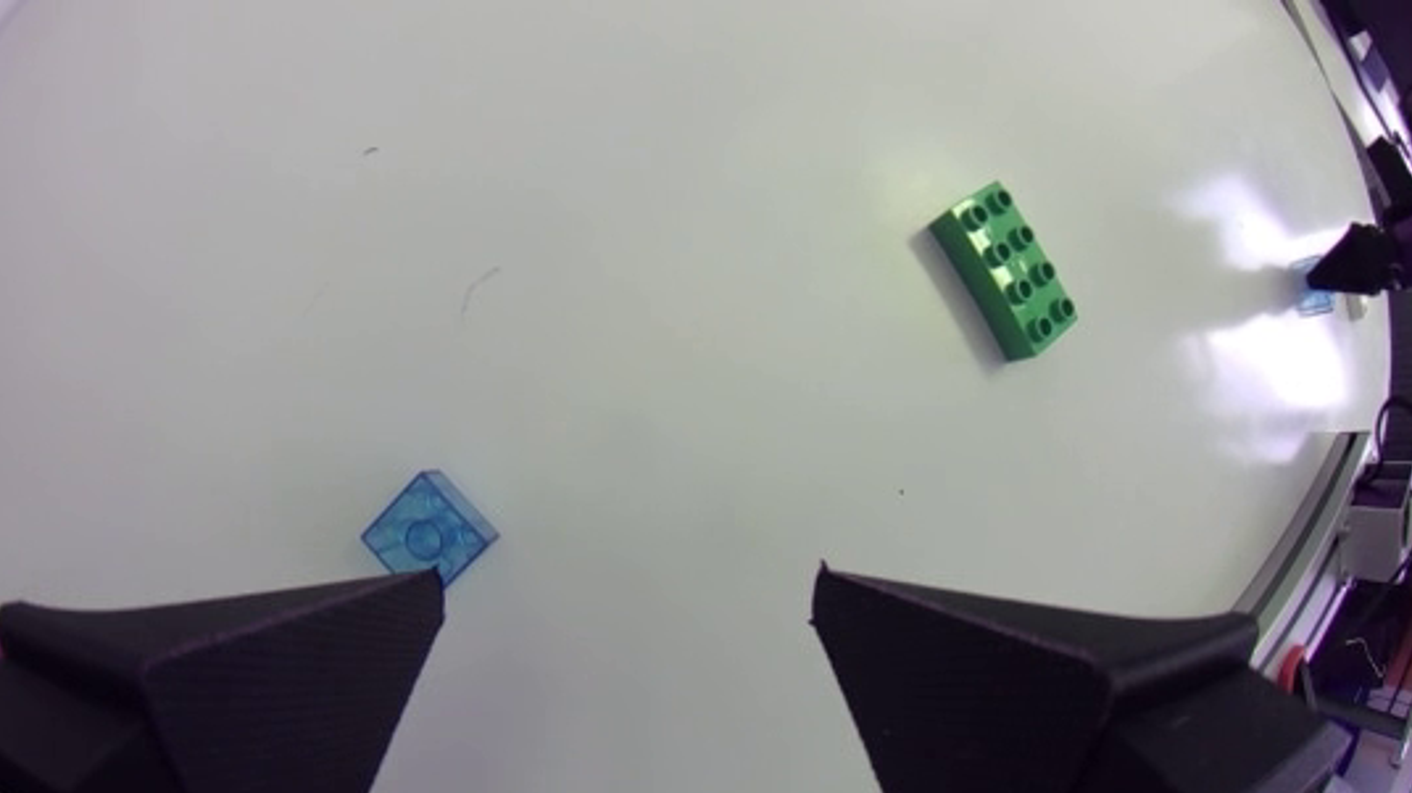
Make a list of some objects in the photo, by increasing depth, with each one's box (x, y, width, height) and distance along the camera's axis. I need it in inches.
blue translucent toy brick: [361, 469, 137, 116]; 7.0 in
green toy brick: [930, 182, 147, 179]; 7.0 in

